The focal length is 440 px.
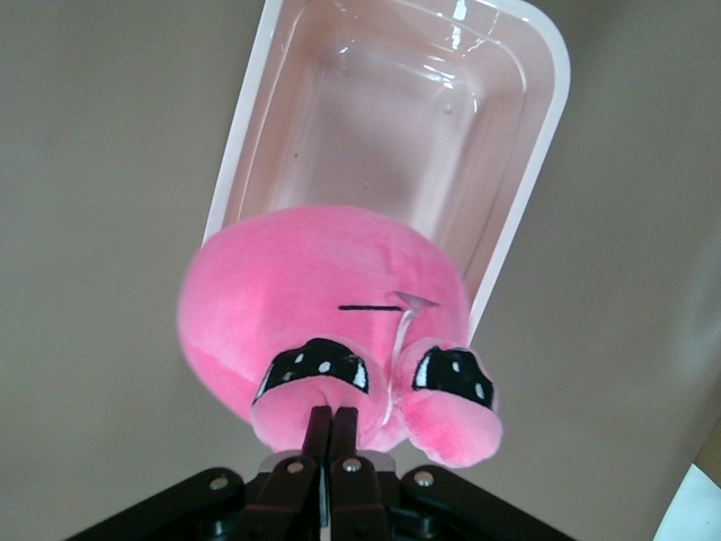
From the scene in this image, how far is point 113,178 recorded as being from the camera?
0.466 metres

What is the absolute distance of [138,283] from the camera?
19.41 inches

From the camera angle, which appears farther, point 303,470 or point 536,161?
point 536,161

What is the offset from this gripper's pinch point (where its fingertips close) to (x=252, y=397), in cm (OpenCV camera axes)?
(-3.9, -0.3, 3.4)

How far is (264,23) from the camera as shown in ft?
1.015

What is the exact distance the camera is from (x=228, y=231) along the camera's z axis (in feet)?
0.764

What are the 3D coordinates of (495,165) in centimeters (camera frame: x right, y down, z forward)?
(12.2, -9.9, 40.1)

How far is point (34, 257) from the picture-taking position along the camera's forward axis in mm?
480

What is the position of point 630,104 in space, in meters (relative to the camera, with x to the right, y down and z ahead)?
(0.292, -0.183, 0.471)

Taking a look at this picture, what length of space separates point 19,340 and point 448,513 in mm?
584

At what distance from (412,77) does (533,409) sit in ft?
1.396

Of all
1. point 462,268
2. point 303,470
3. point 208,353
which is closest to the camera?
point 303,470

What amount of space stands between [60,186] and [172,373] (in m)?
0.241

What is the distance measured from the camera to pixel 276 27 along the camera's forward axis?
0.314 meters

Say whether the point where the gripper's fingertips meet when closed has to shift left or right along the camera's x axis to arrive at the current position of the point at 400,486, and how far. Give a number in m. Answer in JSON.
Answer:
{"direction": "right", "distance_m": 0.021}

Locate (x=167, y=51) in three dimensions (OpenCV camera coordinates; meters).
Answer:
(-0.199, -0.224, 0.438)

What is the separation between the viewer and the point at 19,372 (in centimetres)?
51.2

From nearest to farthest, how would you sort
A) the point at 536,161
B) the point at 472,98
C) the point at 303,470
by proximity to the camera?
the point at 303,470, the point at 536,161, the point at 472,98

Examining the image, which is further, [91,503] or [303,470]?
[91,503]

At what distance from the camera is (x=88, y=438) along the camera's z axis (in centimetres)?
53.6

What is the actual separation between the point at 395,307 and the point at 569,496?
1.794ft

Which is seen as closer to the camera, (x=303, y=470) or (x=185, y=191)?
(x=303, y=470)

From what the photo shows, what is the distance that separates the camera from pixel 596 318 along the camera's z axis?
1.733 ft

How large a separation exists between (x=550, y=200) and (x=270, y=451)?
1.489 feet

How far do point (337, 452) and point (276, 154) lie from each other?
369 millimetres

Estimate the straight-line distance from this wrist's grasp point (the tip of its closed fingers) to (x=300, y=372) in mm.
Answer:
25

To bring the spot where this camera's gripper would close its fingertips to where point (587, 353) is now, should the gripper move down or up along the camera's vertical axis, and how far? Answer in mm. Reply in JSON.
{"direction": "down", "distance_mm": 41}
